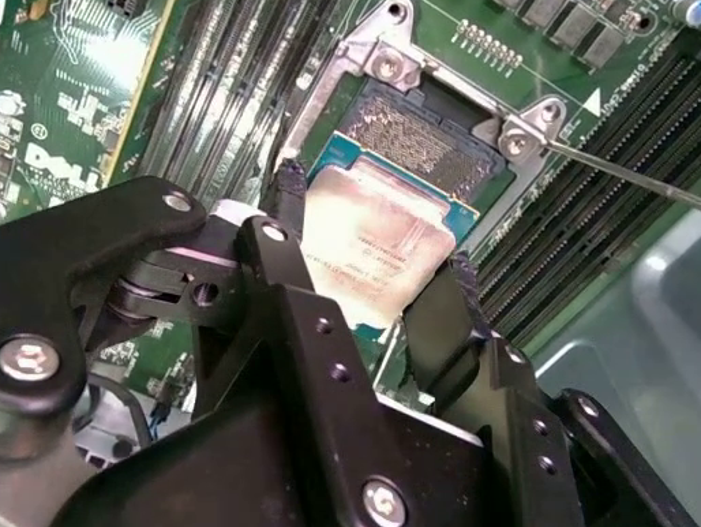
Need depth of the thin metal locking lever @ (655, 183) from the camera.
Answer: 127 millimeters.
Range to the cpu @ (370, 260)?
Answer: 148 millimeters.
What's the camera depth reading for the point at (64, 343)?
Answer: 63 millimeters.
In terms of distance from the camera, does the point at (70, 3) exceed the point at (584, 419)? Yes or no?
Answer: Yes.
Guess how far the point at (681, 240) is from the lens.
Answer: 189 millimeters.
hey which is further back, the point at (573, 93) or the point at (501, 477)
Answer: The point at (573, 93).
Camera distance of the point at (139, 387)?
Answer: 238 millimeters.
